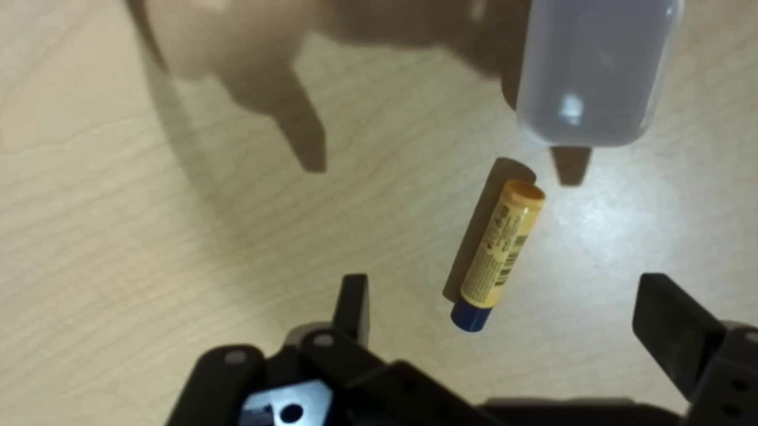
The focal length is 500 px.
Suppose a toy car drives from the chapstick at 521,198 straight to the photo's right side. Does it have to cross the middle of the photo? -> No.
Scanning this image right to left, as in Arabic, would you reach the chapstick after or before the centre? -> Before.
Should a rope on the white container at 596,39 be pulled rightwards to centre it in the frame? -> No.
